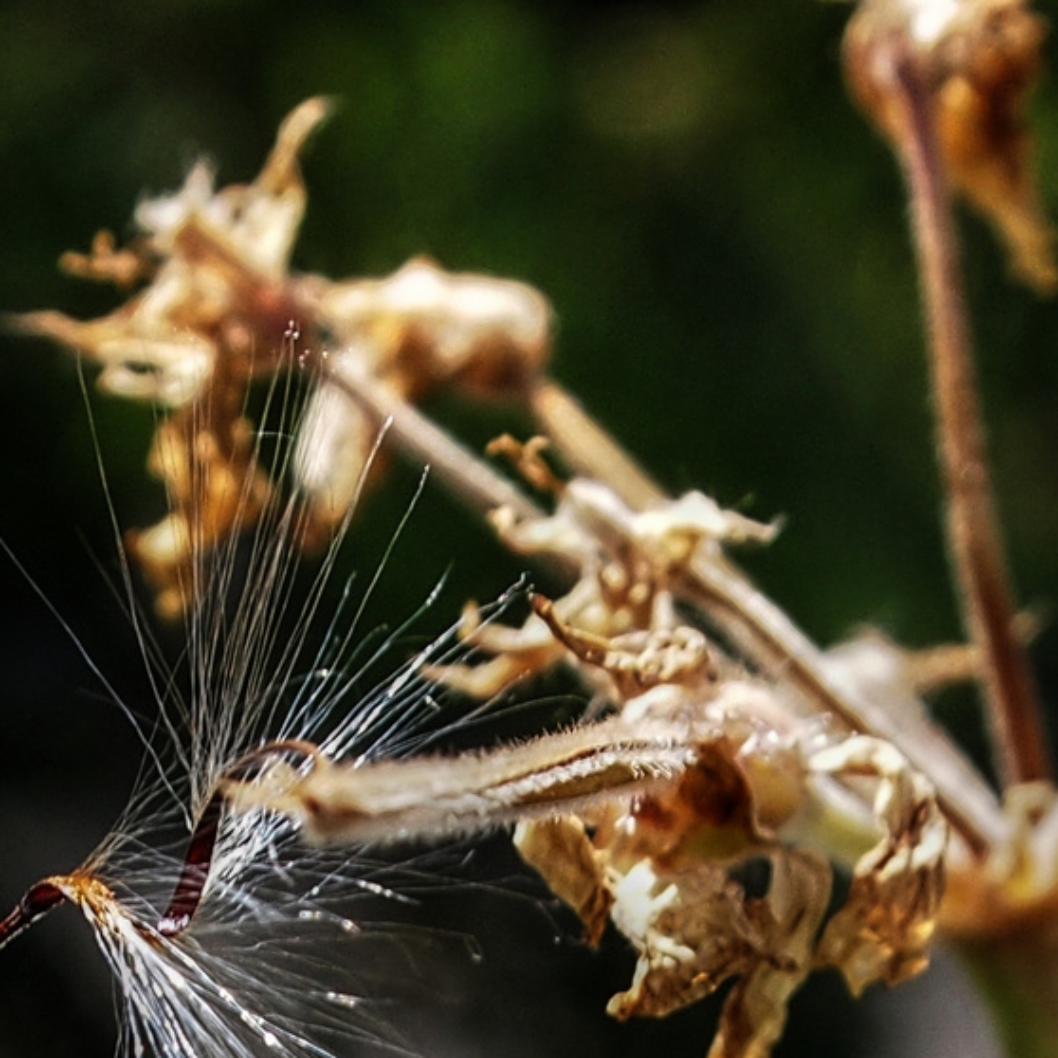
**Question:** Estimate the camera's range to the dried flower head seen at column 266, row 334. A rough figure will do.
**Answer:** 8 cm

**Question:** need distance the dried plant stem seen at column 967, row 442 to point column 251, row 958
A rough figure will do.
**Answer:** 2 cm

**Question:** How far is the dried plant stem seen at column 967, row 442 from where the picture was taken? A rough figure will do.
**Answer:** 8 cm

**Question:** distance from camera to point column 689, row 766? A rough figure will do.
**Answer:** 6 cm

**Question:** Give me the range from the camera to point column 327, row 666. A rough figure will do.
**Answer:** 7 cm

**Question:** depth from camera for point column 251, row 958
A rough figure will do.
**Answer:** 7 cm

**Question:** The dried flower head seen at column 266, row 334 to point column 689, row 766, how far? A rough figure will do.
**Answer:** 2 cm

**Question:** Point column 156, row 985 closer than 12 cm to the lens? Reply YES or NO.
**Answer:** YES

